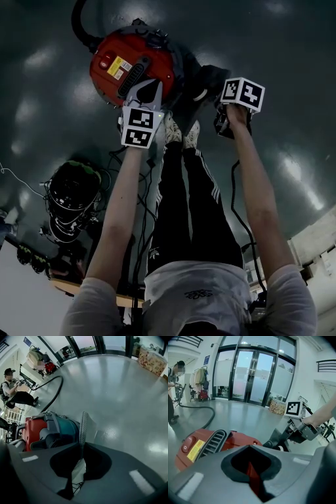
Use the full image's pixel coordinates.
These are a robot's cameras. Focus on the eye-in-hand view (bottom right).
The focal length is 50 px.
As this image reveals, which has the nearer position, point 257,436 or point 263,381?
point 257,436

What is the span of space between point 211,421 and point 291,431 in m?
1.029

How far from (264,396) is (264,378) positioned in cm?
73.3

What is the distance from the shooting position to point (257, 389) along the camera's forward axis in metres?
1.817

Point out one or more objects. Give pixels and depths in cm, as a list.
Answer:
- black hose [211, 418]: 73.9 cm

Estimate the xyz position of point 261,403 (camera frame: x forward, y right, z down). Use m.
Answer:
(2.105, 0.430, -0.728)

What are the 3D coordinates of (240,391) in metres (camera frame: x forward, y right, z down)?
(1.864, -0.445, -1.189)

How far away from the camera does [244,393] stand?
1898 mm

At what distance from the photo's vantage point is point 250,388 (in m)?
1.788

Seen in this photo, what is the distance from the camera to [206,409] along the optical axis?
0.997 meters

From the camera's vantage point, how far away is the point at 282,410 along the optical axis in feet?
5.802

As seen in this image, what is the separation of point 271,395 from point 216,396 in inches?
101.49

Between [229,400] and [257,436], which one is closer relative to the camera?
[257,436]

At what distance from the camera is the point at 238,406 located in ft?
5.250

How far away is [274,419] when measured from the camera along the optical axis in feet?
4.359

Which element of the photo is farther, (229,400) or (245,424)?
(229,400)

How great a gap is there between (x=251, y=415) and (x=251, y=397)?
1180 mm

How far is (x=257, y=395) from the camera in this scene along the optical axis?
1951 mm
